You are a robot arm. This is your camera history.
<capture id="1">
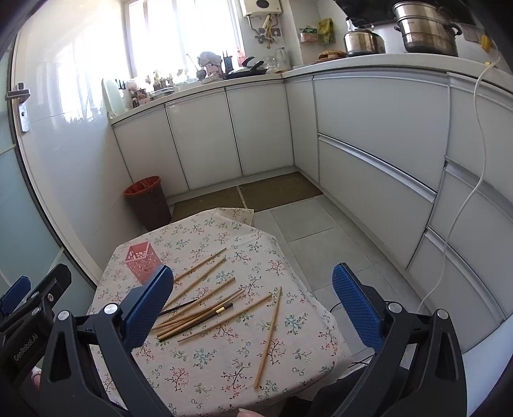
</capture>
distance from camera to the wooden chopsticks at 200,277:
492 mm
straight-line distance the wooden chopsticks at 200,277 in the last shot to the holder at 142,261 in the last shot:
161 mm
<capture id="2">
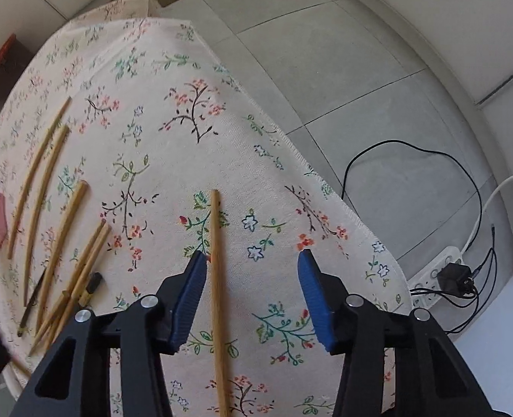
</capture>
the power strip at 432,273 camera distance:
328 mm
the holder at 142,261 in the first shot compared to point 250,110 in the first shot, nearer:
the holder at 142,261 in the first shot
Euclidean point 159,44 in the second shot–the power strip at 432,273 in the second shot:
520 mm
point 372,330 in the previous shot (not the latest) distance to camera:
63 mm
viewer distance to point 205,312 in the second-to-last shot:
401 mm
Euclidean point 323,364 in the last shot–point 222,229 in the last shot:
112 mm
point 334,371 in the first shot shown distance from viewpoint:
256 mm
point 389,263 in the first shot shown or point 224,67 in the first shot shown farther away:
point 224,67 in the first shot shown
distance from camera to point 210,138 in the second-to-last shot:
1231 mm
